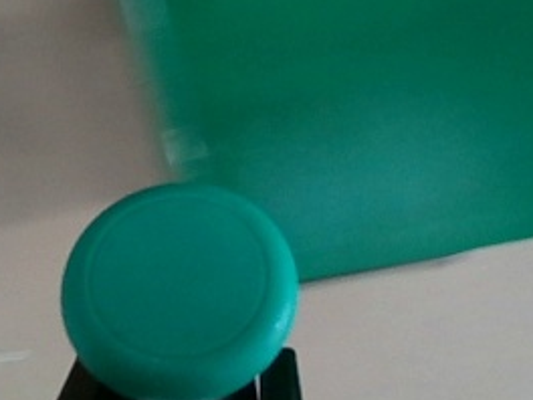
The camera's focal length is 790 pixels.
Q: Does the green-capped push-button switch fit in 0.6 in of space side to side? Format: JSON
A: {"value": false}
Q: From this vantage point, how far off is the green-capped push-button switch (inches)? A rough figure will do. Format: JSON
A: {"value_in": 5}
